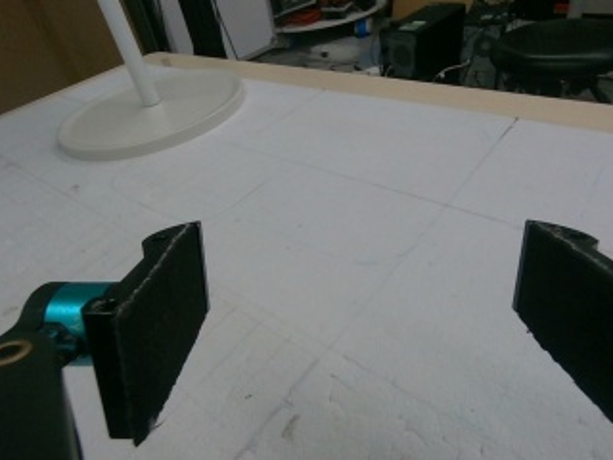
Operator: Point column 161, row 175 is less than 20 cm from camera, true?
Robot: No.
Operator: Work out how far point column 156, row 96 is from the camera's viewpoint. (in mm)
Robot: ~469 mm.
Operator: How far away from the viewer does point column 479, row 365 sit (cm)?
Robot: ~17.6 cm.
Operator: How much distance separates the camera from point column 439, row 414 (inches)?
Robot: ~6.4 in.
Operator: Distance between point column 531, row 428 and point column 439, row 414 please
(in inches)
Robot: ~1.3 in.
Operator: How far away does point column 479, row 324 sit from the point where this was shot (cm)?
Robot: ~19.2 cm.
